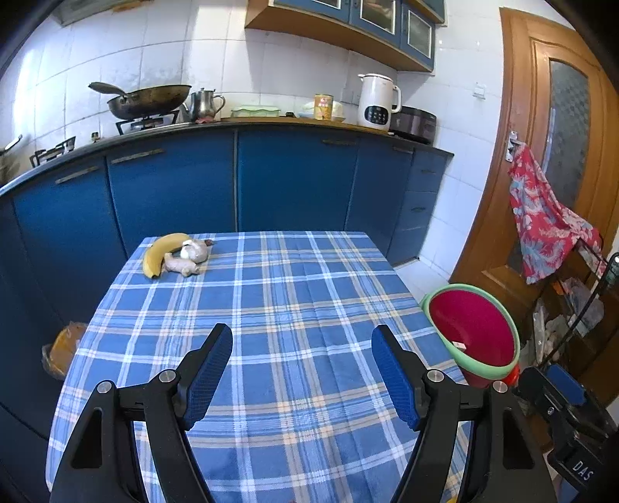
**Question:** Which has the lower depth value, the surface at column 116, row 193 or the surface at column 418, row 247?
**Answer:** The surface at column 116, row 193.

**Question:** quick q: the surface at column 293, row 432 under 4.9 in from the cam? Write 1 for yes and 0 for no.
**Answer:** 0

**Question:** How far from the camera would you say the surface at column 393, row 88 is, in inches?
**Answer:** 33.7 in.

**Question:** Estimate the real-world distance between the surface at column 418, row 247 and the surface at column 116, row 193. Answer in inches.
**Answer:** 65.2 in.

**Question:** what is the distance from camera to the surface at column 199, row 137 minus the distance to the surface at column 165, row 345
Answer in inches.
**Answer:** 10.8 in.

